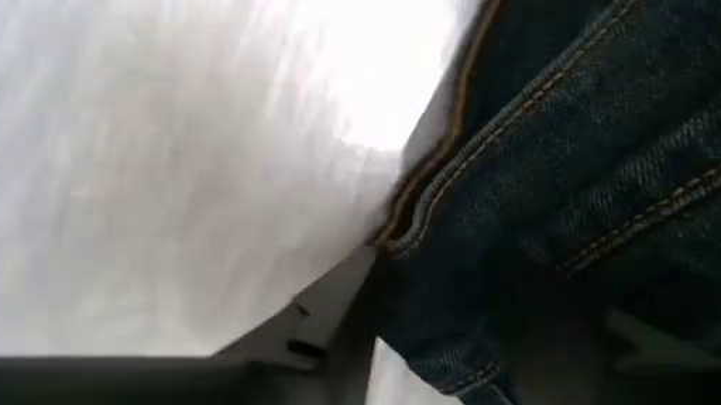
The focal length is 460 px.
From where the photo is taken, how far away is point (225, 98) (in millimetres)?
99

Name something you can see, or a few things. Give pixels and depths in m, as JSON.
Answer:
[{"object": "white counter", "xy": [147, 116], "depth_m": 0.096}]

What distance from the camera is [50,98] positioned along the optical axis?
9.2 centimetres

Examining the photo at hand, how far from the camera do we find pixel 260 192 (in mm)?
103

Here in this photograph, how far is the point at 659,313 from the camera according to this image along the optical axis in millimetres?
94

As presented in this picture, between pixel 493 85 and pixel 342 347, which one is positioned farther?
pixel 493 85

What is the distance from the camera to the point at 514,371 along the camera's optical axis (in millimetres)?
89

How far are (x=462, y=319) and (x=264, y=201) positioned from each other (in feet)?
0.18

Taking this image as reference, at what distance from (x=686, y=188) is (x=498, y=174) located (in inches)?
1.47

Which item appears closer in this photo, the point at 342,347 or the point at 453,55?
the point at 342,347

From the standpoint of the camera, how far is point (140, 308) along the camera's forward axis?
0.10m

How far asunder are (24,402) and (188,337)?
69 millimetres

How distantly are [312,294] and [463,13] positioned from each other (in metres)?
0.07

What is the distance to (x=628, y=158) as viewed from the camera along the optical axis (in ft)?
0.30

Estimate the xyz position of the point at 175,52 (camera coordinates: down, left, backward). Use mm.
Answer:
(-31, 38, -96)

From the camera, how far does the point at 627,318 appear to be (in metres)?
0.07

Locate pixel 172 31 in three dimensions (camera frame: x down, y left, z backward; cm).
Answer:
(-3.5, 3.8, -9.5)
